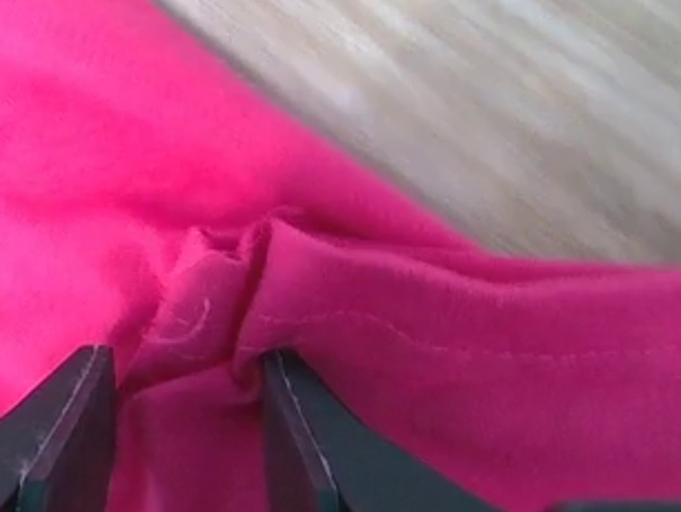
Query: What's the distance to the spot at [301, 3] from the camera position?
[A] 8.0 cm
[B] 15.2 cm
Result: B
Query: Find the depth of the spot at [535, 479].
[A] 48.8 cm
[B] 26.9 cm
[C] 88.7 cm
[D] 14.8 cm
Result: D
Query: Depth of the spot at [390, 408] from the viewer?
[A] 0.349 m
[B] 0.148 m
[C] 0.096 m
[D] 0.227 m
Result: B
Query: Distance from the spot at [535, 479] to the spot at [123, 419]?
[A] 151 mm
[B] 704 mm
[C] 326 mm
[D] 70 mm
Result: D
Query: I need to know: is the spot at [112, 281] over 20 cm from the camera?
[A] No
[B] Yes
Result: A
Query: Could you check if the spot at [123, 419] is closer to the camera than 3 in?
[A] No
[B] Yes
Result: A
